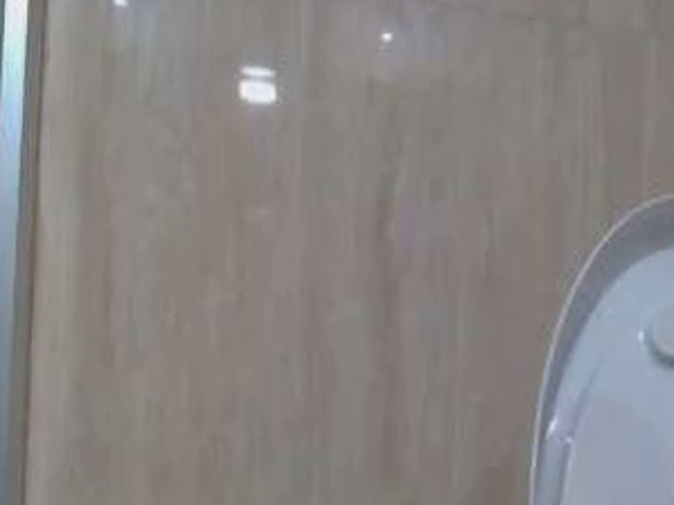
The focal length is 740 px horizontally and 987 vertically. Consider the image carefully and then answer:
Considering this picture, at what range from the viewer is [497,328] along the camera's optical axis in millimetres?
783

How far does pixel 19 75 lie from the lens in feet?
2.473

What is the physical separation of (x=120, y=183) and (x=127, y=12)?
139 millimetres

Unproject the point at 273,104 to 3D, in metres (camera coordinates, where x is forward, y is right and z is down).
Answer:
(0.801, -0.068, -0.114)

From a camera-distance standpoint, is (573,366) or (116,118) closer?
(573,366)

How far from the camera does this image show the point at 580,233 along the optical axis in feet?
2.638

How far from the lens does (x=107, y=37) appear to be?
31.72 inches

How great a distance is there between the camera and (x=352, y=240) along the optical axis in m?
0.784

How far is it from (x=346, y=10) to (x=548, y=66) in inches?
9.05

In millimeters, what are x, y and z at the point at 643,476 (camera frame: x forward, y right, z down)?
(460, 200, 110)

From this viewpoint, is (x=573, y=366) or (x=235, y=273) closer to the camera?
(x=573, y=366)

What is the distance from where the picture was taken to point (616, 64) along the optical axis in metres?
0.835

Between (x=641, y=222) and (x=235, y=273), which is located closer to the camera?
(x=641, y=222)

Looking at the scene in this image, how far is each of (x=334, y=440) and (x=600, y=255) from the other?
336mm

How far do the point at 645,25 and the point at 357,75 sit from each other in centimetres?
33.7

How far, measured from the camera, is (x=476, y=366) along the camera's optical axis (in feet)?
2.547

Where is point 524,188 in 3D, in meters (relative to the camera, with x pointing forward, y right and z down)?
(0.806, 0.204, -0.051)

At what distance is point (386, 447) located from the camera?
2.485 feet

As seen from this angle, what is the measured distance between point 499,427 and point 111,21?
0.521 meters

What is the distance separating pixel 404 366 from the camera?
0.770 m

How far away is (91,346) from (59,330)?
3.3cm
